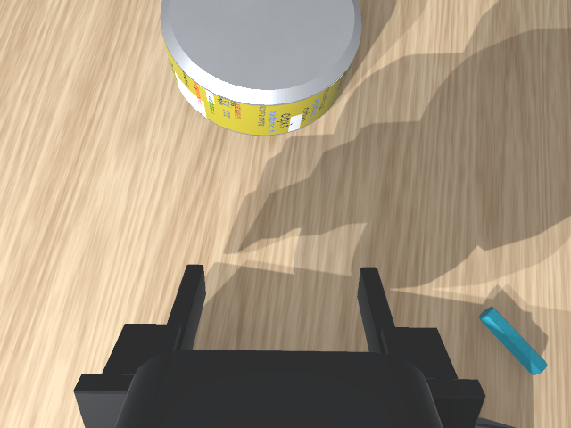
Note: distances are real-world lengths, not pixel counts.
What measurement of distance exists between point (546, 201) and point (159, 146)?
181 mm

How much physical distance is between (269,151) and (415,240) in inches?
3.02

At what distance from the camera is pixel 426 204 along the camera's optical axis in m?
0.202

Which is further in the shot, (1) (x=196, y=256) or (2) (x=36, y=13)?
(2) (x=36, y=13)

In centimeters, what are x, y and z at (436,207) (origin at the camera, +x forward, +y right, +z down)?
(20.2, 6.9, -0.3)

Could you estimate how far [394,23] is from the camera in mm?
230

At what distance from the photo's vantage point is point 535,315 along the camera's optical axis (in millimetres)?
191

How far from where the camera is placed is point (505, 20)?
23.6 centimetres

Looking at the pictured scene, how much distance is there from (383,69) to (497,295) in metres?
0.120

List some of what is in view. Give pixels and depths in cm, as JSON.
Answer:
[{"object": "can", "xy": [260, 59], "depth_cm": 17.6}]

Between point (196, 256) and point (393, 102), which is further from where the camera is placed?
point (393, 102)

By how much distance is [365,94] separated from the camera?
0.708 ft

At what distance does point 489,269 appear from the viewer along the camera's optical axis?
195mm

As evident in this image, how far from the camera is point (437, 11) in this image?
23.4 centimetres

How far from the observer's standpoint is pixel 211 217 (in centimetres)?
19.2

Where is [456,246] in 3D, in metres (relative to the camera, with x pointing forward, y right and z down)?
(0.197, 0.076, 0.015)

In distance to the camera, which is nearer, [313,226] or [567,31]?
[313,226]

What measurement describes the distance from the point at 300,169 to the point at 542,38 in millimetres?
153
